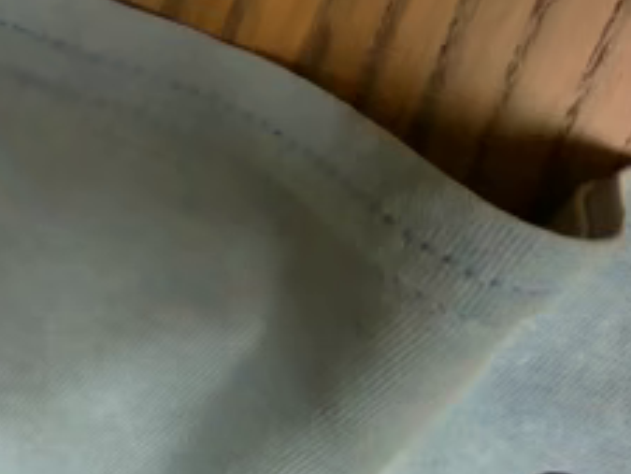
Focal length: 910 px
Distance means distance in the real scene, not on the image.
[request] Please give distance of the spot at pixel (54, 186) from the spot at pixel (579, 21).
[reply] 0.081 m
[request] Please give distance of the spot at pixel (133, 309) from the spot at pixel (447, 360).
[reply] 0.053 m
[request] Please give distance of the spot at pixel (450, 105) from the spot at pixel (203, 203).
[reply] 0.040 m
